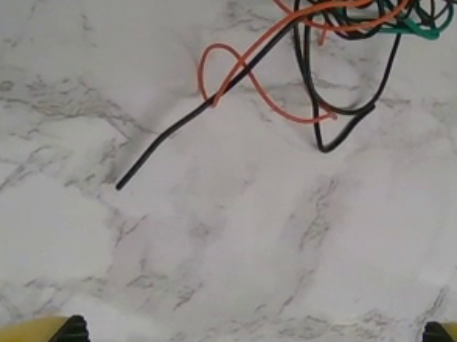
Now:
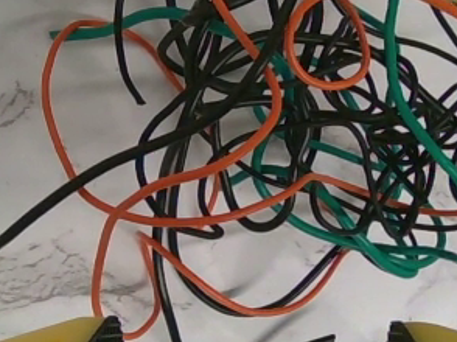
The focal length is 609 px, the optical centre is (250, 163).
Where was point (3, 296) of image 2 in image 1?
[45, 112]
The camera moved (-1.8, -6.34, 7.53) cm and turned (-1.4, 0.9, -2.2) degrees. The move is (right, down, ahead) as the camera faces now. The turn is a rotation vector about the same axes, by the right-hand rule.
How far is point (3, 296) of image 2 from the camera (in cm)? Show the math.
In image 1: (45, 112)
Lens distortion: small
With the camera's turn undone = (45, 112) rotated by (1.4, -0.9, 2.2) degrees = (36, 89)
Disparity in y = 89 − 296 = -207 px
Pixels from centre = 89 − 163 = -74 px
Depth = (focal length × move down − pixels from centre × move ahead) / disparity = (609 × (-6.34) − (-74) × 7.53) / (-207) = (-3861.06 − (-557.22)) / (-207) = -3303.84 / (-207) = 16.0 cm
